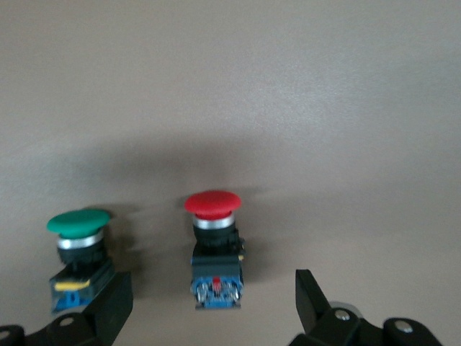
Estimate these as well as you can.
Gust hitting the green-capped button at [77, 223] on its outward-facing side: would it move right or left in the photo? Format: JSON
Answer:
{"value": "right"}
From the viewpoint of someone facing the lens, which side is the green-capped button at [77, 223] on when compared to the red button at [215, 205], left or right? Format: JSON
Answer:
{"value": "right"}
